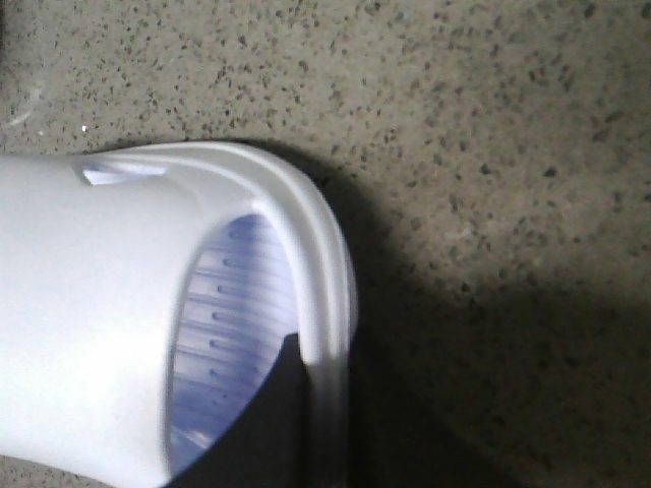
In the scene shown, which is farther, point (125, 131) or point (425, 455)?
point (125, 131)

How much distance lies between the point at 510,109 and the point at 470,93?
11 mm

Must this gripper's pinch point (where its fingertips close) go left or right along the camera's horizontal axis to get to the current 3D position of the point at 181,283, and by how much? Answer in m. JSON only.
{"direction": "left", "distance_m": 0.034}

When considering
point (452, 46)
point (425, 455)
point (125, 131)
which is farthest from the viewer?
point (125, 131)

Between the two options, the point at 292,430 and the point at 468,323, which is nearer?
the point at 292,430

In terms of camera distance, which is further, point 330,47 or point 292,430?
point 330,47

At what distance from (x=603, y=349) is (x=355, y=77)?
0.295ft

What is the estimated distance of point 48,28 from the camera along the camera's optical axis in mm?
223

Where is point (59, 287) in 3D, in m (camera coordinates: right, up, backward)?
(-0.065, -0.013, -0.122)

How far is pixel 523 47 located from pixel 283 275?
0.254ft

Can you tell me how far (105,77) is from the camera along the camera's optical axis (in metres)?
0.200

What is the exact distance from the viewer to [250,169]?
0.420 feet

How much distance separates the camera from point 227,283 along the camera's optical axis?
0.428ft

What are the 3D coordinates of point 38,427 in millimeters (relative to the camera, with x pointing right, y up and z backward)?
(-71, -47, -123)

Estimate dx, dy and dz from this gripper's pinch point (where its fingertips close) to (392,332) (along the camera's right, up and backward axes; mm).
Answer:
(16, 6, -14)

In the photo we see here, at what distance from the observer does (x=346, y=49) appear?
13.9 cm

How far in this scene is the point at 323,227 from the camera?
0.370 feet

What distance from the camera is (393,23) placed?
0.131 meters

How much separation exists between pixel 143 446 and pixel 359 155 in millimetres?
89

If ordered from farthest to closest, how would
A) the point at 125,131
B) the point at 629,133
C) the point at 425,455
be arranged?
the point at 125,131
the point at 629,133
the point at 425,455

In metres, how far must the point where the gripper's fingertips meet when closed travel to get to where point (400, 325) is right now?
0.023

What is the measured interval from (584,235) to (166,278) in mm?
92

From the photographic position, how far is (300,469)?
7.9 centimetres

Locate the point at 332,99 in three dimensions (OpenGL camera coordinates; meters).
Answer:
(0.001, 0.038, -0.142)

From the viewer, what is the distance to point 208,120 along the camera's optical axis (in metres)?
0.168

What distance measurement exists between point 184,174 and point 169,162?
1.0cm

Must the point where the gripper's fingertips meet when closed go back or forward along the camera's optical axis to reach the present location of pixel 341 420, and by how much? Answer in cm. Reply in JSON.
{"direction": "back", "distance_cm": 2.5}
